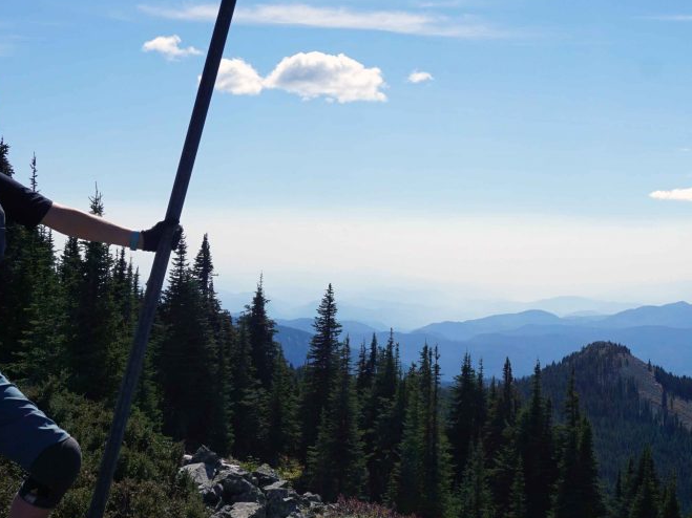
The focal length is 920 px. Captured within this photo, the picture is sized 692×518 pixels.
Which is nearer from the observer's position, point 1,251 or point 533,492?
point 1,251

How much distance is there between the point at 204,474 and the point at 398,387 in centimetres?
5939

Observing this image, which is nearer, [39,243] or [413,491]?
[39,243]

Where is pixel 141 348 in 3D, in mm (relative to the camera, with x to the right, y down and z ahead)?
(-1314, 573, 6356)

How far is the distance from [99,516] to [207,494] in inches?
332

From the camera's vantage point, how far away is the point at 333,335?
72.2 m

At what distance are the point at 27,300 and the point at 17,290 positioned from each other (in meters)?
0.52

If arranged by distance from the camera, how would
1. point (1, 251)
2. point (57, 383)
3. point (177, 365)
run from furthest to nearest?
1. point (177, 365)
2. point (57, 383)
3. point (1, 251)

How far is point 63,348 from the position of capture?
4063 centimetres

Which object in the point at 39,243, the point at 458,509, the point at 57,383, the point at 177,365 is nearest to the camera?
the point at 57,383

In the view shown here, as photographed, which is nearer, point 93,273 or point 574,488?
point 93,273

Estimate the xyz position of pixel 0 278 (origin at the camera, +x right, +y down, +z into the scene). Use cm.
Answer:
(-1042, 50, 3008)

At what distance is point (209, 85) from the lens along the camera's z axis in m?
6.20

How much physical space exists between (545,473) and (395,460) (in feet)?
35.1

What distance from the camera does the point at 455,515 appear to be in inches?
2399

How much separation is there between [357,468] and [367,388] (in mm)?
20769

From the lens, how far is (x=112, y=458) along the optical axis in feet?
20.8

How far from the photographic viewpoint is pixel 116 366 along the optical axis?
138 feet

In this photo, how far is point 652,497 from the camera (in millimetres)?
70179

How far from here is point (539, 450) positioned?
66.1 meters

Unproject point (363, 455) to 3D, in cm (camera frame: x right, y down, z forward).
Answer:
(140, 1281, 6206)

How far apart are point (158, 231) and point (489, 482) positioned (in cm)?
6673

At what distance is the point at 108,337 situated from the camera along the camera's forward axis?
4174 centimetres
